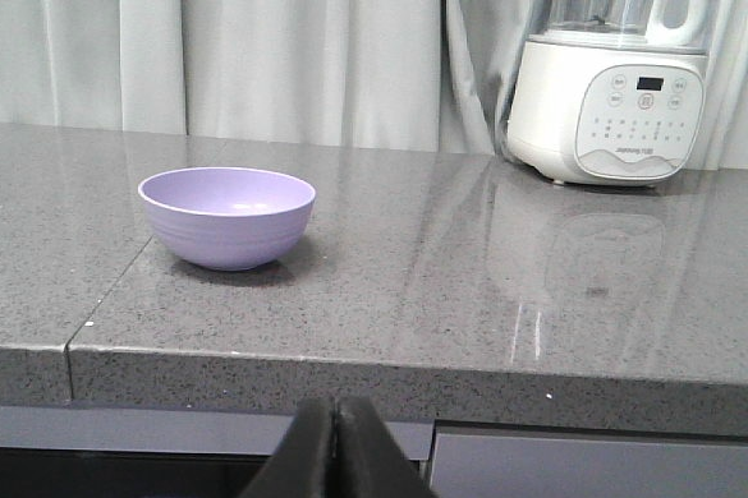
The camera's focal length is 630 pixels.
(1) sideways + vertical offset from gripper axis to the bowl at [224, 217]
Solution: It's 7.2 cm left and 3.9 cm down in the gripper's frame.
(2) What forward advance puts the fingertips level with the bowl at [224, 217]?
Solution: Still 31.3 cm.
